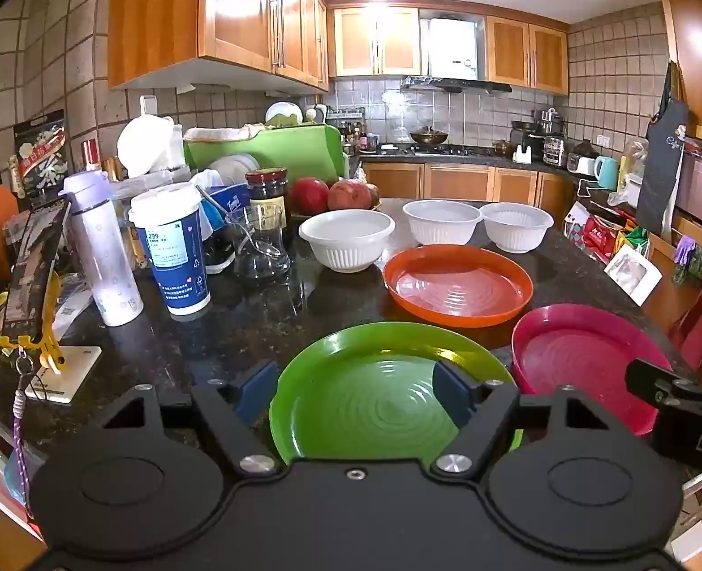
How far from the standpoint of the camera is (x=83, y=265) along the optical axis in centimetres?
32.5

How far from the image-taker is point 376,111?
2931 mm

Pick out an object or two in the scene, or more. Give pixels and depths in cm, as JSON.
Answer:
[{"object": "green plate", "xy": [376, 390], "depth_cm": 26.5}, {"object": "dark jar", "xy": [267, 193], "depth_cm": 50.1}, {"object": "orange plate", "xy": [457, 287], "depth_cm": 41.6}, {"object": "dark granite counter", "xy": [264, 318], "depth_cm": 37.8}, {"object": "paper cup", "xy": [175, 246], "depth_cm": 34.3}, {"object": "magenta plate", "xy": [587, 359], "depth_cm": 27.3}]

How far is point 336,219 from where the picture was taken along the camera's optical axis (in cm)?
50.9

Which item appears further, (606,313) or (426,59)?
(426,59)

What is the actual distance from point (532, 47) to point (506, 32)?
0.905ft

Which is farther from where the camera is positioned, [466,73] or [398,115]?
[398,115]

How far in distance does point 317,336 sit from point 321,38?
2.605 m

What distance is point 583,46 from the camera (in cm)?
178.7

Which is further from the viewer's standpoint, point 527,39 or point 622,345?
point 527,39

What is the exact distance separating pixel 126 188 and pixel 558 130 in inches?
134.95

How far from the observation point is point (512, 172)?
8.198 ft

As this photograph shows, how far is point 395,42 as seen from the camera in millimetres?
2307

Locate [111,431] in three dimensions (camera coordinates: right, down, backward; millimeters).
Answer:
(-60, 36, -61)

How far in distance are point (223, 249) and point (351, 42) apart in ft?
9.062

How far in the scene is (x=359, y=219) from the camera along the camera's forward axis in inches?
19.98

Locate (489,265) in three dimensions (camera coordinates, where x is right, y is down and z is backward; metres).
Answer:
(0.200, -0.029, -0.454)

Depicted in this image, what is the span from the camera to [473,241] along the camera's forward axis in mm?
559
